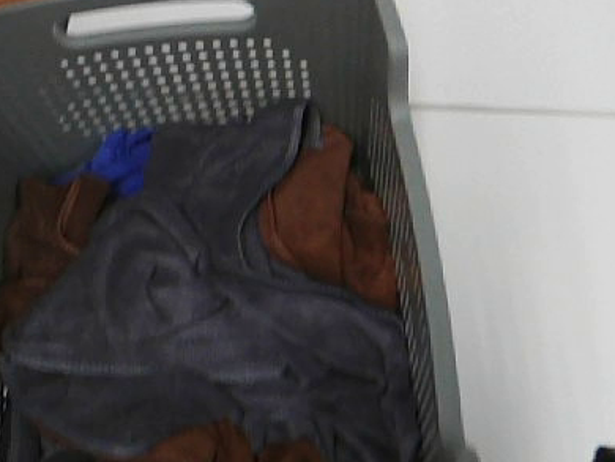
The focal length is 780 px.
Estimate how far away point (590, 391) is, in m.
0.52
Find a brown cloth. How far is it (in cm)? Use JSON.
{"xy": [322, 224], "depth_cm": 49.8}
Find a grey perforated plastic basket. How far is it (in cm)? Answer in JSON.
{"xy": [14, 98], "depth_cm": 47.8}
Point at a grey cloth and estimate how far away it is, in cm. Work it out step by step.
Pixel: (175, 328)
Opposite edges: (206, 421), (240, 125)
Apparent size = √((240 − 206)² + (421 − 125)²) = 298 px
True size ≈ 19.8 cm
Distance = focal length × true size ÷ apparent size = 780 × 19.8 ÷ 298 = 51.8 cm
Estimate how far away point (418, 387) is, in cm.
44.4
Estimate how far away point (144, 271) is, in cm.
48.4
